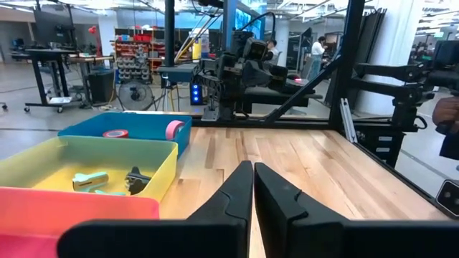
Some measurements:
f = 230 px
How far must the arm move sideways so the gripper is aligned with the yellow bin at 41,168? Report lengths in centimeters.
Left: 30.6 centimetres
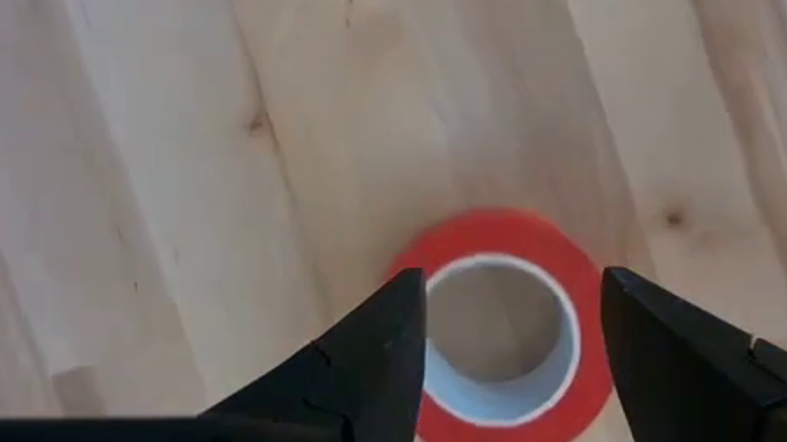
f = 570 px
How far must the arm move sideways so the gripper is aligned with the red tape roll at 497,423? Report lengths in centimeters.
Left: 0.5 centimetres
